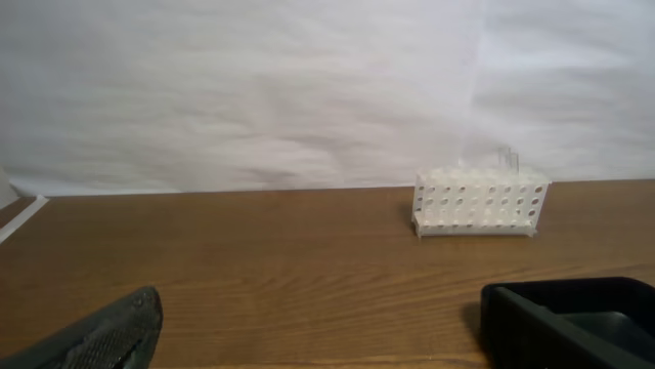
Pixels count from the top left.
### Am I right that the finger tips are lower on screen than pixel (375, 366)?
no

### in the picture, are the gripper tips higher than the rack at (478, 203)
no

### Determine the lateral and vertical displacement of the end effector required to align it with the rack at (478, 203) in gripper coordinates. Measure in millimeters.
right 208 / down 165

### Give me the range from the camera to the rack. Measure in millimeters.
482

